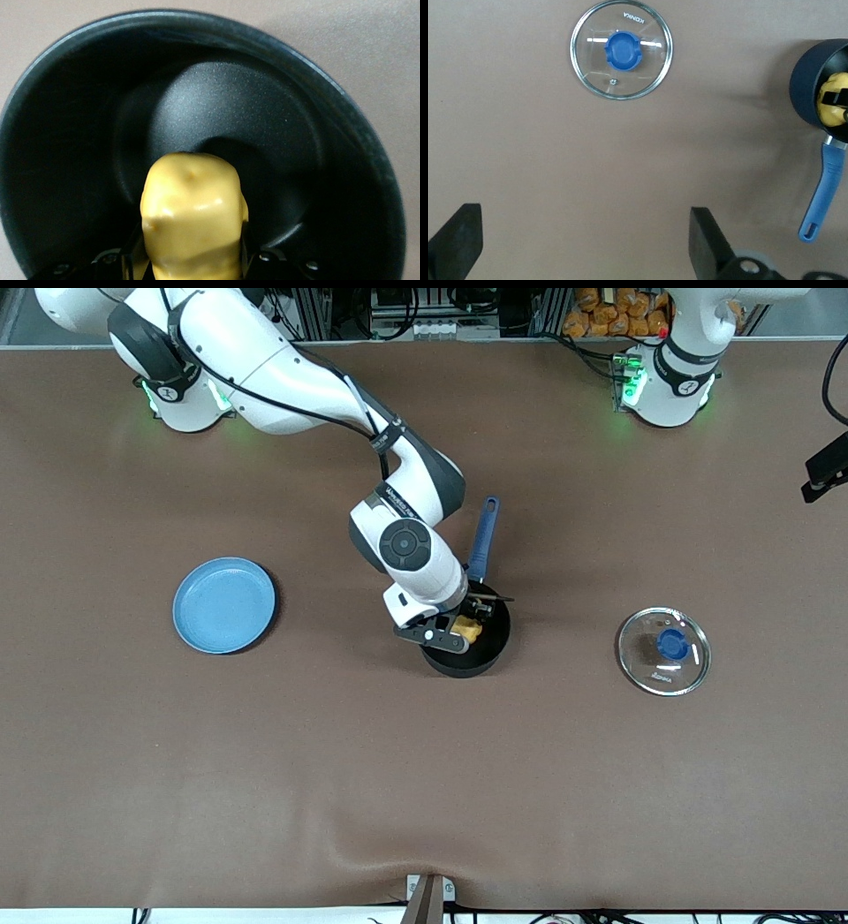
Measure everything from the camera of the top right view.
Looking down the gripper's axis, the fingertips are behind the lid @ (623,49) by 0.391 metres.
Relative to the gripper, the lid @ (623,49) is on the right.
